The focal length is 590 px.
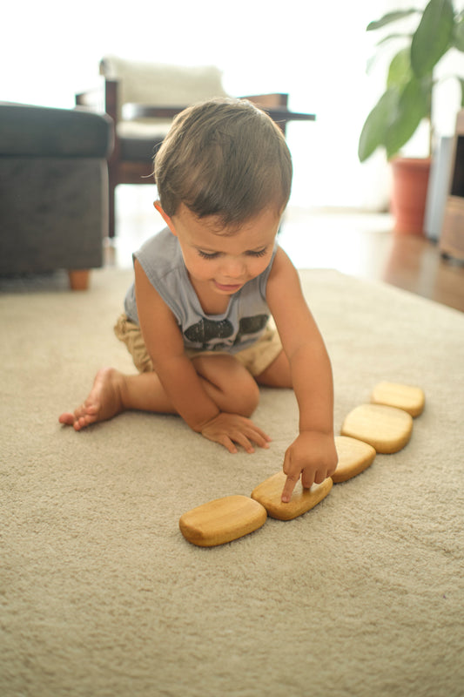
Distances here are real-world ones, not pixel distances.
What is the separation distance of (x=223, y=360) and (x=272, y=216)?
355 mm

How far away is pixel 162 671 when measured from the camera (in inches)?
18.1

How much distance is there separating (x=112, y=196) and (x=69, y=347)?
138 cm

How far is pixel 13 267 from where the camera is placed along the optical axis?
1.61m

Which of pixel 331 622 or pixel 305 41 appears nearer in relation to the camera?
pixel 331 622

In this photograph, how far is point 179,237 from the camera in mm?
693

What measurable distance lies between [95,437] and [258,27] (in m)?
3.34

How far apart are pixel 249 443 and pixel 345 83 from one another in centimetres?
351

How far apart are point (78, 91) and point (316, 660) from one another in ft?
10.8

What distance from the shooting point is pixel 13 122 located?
1.50 m

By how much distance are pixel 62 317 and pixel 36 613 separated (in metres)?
1.00

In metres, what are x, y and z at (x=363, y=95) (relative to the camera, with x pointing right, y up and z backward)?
(0.85, 1.63, -3.78)

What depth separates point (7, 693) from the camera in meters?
0.44

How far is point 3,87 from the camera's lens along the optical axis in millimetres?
3039

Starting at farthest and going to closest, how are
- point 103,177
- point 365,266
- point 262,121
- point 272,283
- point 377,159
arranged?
point 377,159 → point 365,266 → point 103,177 → point 272,283 → point 262,121

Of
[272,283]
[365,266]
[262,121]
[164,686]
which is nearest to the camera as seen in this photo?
[164,686]

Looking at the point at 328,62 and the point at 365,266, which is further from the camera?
the point at 328,62

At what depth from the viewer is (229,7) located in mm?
3377

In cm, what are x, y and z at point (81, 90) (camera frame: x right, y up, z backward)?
(-81, 139, -315)

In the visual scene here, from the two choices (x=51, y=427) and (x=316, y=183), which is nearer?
(x=51, y=427)

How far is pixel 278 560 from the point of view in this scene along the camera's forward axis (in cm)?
59

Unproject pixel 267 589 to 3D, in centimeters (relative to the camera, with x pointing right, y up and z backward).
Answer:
(3, -23, -55)

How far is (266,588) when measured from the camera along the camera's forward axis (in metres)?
0.55
